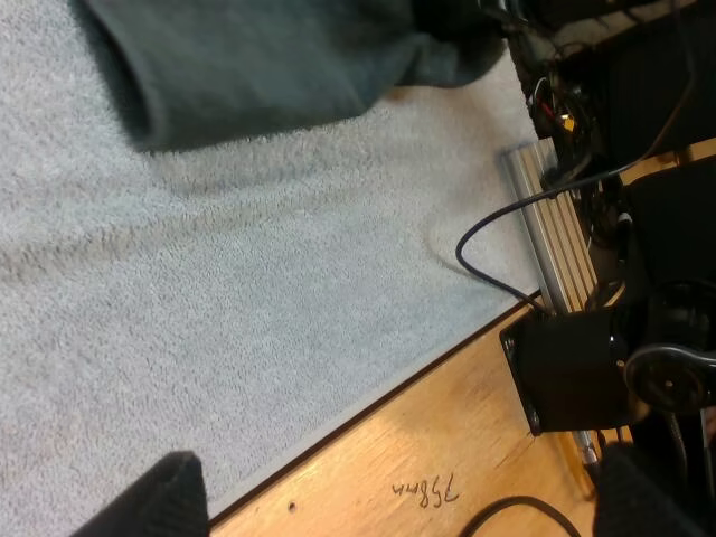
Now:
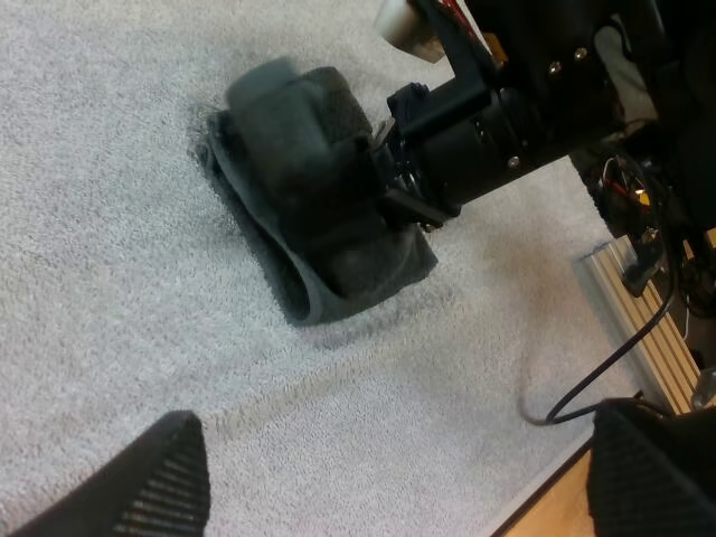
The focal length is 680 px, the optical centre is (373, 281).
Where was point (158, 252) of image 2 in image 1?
[51, 39]
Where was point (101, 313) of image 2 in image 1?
out of view
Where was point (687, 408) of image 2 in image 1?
[580, 311]
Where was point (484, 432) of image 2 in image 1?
[387, 301]
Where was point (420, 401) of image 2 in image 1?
[326, 258]
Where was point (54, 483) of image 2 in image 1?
out of view
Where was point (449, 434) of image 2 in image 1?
[351, 296]
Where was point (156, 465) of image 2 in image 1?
on the gripper
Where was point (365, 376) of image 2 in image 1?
[272, 223]
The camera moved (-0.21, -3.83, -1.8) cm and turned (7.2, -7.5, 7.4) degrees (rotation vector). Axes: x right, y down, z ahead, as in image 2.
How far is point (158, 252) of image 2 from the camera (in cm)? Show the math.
In image 1: (51, 39)
Lens distortion: small
Corrected for the turn = (51, 39) rotated by (-7.2, 7.5, -7.4) degrees = (142, 175)
Shift in y = 175 - 252 = -77 px
Pixels from centre = 175 - 281 = -106 px
Depth = (focal length · move down - pixels from centre · move ahead) / shift = (680 · (-3.83) - (-106) · (-1.8)) / (-77) = (-2604.4 - 190.8) / (-77) = -2795.2 / (-77) = 36.3 cm
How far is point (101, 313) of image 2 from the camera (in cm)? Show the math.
In image 1: out of view, so can't triangulate
Estimated depth ≈ 33.6 cm
